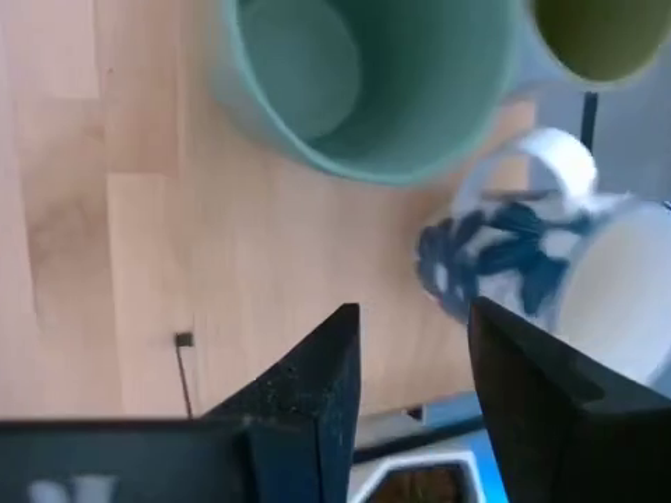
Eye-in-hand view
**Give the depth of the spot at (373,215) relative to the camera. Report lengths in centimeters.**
Approximately 24.1 centimeters.

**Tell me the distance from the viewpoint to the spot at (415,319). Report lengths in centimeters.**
26.5 centimeters.

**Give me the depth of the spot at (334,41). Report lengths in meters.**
The spot at (334,41) sits about 0.219 meters away.

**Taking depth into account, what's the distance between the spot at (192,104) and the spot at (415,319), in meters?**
About 0.164 meters.

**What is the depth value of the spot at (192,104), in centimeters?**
19.8 centimeters from the camera.

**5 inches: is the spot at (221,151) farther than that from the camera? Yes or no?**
yes

